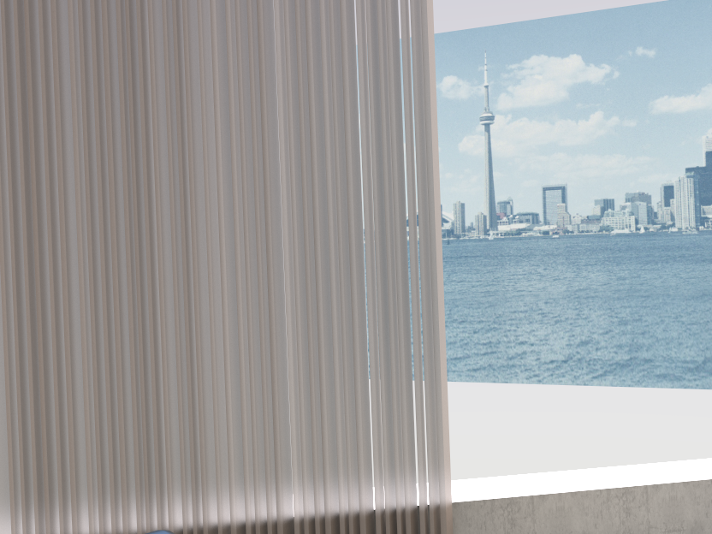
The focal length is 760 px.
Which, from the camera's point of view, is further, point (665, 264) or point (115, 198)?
point (665, 264)

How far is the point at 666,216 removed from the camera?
28.8 metres

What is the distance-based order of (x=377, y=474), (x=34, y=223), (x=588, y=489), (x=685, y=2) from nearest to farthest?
1. (x=34, y=223)
2. (x=377, y=474)
3. (x=588, y=489)
4. (x=685, y=2)

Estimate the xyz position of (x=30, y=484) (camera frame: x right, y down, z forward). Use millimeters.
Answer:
(-780, 521, 1831)

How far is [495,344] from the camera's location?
31.4m

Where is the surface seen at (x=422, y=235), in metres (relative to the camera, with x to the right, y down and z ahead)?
(0.17, -0.08, 1.94)

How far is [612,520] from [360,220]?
109 cm

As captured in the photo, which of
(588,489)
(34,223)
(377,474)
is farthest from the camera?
(588,489)

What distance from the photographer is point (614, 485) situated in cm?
213

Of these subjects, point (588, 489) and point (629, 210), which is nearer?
point (588, 489)

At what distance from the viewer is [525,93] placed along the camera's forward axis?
30494mm

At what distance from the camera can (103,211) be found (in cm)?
183

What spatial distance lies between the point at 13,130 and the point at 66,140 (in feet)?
0.40

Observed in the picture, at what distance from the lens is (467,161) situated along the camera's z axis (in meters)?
31.5

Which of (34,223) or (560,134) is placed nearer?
(34,223)

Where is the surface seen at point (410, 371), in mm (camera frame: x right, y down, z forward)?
(141, 273, 1980)

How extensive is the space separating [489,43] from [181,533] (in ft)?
103

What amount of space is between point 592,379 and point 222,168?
30121mm

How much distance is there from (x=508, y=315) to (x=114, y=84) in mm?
30181

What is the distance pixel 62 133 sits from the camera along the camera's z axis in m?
1.81

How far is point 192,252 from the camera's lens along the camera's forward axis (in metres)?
1.86

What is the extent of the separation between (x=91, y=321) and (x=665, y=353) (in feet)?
98.5

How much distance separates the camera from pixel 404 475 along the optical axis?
76.8 inches
